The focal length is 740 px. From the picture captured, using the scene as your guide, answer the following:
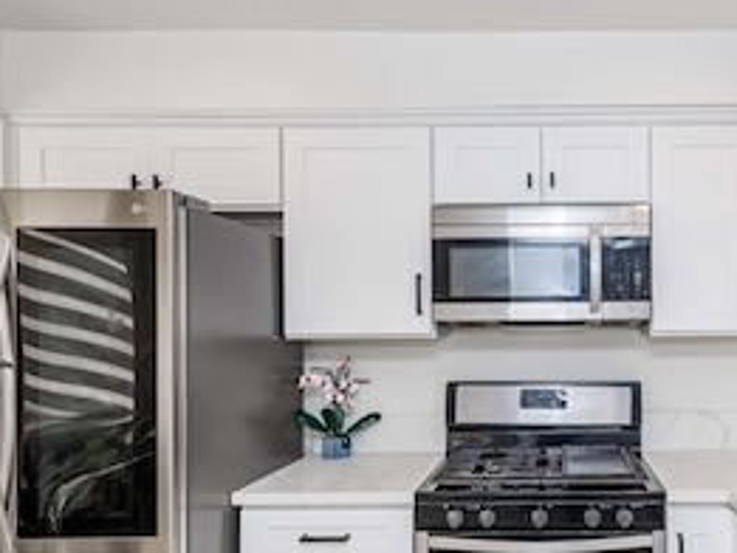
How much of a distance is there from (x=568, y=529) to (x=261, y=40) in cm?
192

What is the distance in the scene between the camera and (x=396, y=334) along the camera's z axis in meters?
2.72

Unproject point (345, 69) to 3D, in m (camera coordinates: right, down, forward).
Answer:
(-0.04, -0.70, 2.71)

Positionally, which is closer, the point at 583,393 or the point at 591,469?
the point at 591,469

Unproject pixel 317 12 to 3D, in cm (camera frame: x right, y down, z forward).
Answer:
(-12, -84, 257)

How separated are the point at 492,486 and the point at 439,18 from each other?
1.52m

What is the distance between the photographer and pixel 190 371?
2.24 m

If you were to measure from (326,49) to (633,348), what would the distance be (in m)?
1.56

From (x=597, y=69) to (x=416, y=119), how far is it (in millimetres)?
656

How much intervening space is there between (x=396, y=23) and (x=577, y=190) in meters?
0.82

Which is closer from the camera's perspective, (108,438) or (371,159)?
(108,438)

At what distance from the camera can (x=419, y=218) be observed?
8.84 feet

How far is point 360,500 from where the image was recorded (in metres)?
2.31

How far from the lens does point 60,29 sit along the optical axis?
2937 millimetres

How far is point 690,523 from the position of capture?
6.84 ft

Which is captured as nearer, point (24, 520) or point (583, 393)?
point (24, 520)

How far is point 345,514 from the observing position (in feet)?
7.68

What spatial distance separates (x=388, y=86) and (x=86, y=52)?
3.41ft

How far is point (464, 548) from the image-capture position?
216 cm

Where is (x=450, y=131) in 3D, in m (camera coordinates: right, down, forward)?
(0.31, -0.51, 2.69)

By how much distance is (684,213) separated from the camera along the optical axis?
247 cm
